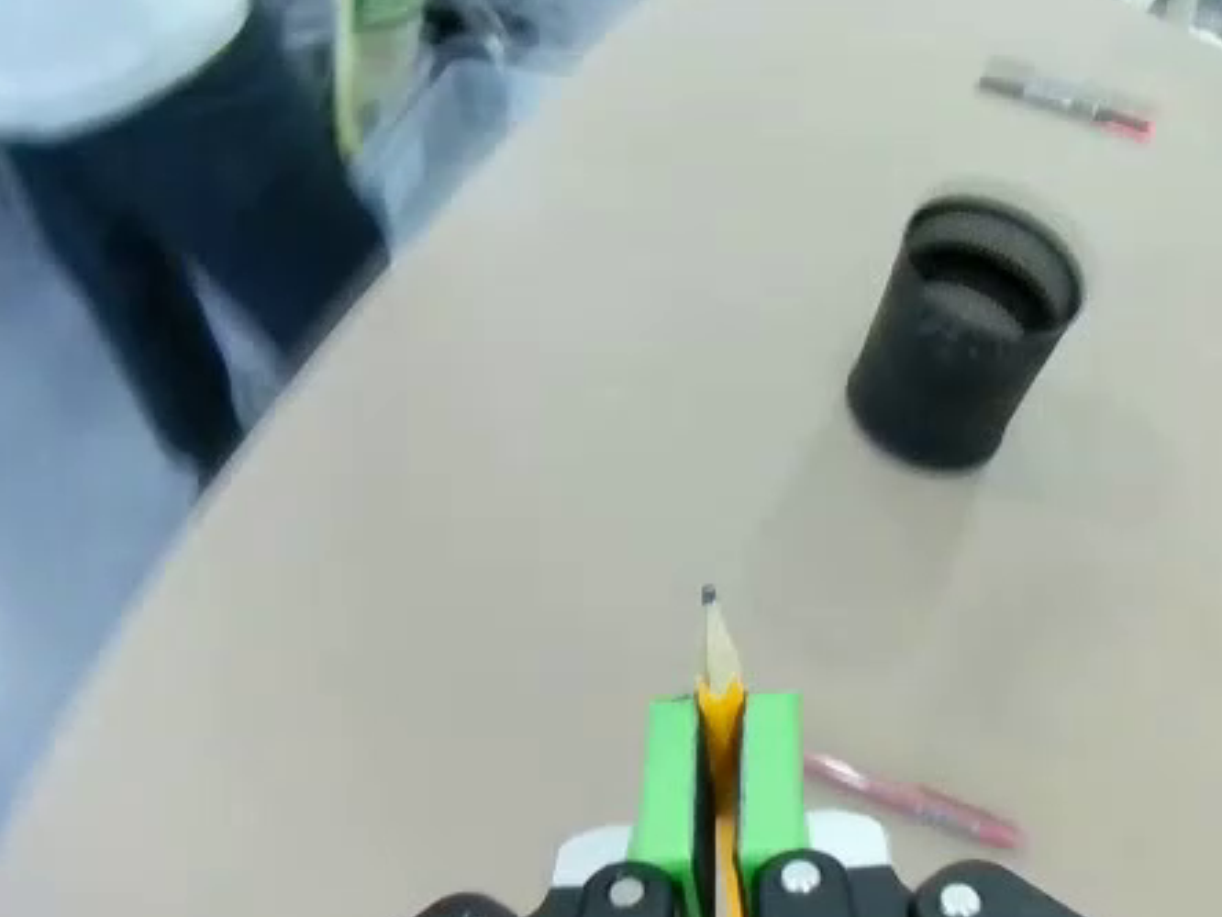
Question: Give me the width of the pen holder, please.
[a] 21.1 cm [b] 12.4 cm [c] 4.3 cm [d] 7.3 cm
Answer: [d]

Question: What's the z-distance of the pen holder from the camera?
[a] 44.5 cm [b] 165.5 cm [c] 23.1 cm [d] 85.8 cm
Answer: [a]

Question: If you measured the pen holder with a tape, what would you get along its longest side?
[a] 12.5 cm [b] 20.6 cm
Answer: [a]

